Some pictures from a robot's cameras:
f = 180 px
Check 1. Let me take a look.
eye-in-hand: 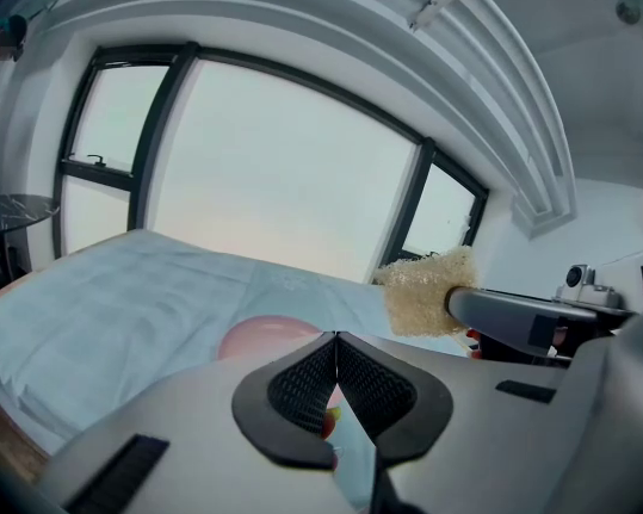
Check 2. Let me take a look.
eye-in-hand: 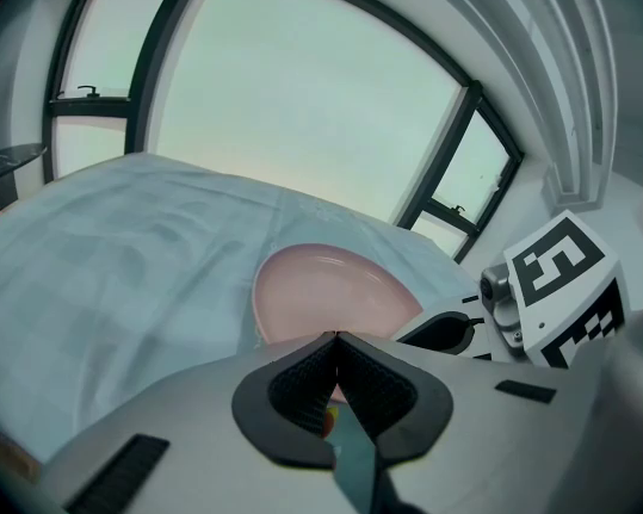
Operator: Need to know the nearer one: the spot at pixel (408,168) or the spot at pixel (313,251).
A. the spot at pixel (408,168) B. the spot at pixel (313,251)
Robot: B.
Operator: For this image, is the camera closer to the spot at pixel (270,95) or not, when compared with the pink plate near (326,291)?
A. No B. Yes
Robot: A.
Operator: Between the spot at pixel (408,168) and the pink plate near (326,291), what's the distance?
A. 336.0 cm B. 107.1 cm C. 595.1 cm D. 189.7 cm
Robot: B.
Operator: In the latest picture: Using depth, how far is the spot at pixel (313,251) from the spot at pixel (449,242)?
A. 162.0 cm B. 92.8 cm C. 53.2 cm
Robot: A.
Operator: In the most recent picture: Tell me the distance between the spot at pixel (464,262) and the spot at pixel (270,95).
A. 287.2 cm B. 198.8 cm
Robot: B.
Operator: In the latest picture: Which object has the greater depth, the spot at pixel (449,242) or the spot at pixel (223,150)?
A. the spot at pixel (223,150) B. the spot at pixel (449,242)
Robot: B.
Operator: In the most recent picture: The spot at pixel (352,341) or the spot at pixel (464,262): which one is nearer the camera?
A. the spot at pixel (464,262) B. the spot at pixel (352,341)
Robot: B.
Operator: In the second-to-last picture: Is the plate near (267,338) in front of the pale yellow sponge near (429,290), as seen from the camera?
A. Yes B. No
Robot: B.
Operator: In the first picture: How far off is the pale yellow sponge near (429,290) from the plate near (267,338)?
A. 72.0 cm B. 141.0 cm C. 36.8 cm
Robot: C.
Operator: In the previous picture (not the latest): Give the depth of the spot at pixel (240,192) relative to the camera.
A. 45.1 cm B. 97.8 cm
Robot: B.
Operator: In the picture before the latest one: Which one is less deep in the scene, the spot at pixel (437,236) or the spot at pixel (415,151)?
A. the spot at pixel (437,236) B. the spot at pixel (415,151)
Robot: B.
